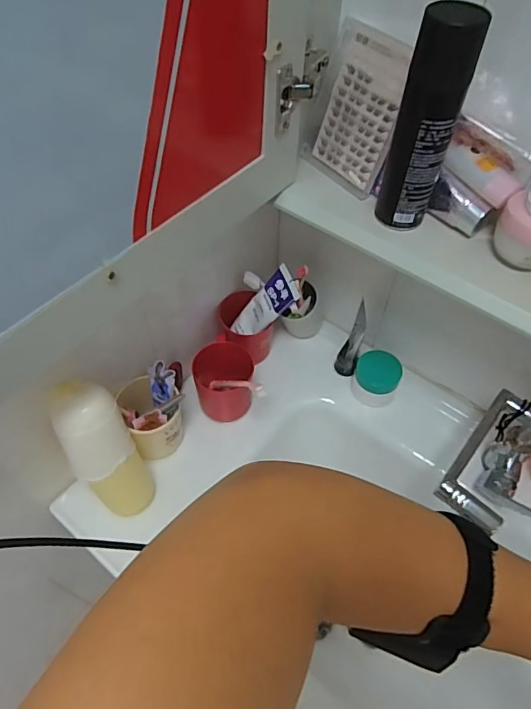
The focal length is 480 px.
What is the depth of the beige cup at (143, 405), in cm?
67.5
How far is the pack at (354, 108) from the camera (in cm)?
50.1
